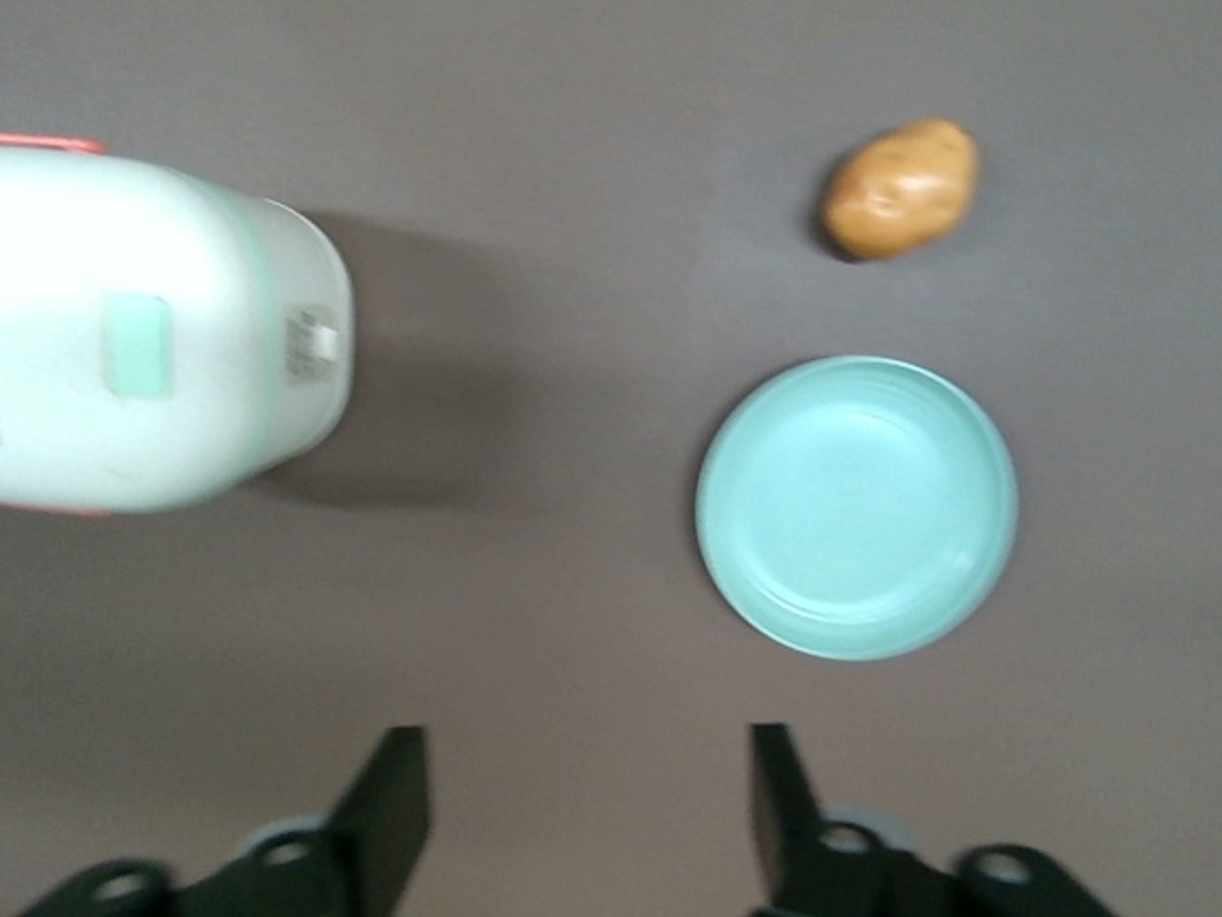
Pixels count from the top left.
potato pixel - 901,188
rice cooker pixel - 137,359
